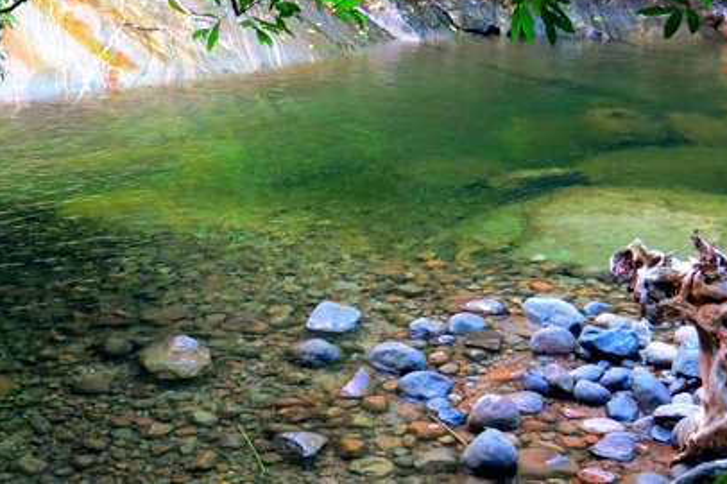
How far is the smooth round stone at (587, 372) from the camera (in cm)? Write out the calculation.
Endpoints: (569, 372), (603, 372)
True size ≈ 15.7 cm
Size in the image = 603 − 569 = 34 px
Focal length ≈ 900 px
Depth = focal length × true size / size in the image = 900 × 15.7 / 34 = 415.6 cm
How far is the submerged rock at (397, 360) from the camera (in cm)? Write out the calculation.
Endpoints: (368, 352), (427, 365)
True size ≈ 29.0 cm
Size in the image = √((427 − 368)² + (365 − 352)²) = 60 px
Depth = focal length × true size / size in the image = 900 × 29.0 / 60 = 435.0 cm
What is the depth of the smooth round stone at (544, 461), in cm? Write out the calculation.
Endpoints: (517, 466), (579, 466)
True size ≈ 23.7 cm
Size in the image = 579 − 517 = 62 px
Depth = focal length × true size / size in the image = 900 × 23.7 / 62 = 344.0 cm
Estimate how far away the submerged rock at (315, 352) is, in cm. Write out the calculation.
Endpoints: (289, 352), (342, 352)
True size ≈ 26.0 cm
Size in the image = 342 − 289 = 53 px
Depth = focal length × true size / size in the image = 900 × 26.0 / 53 = 441.5 cm
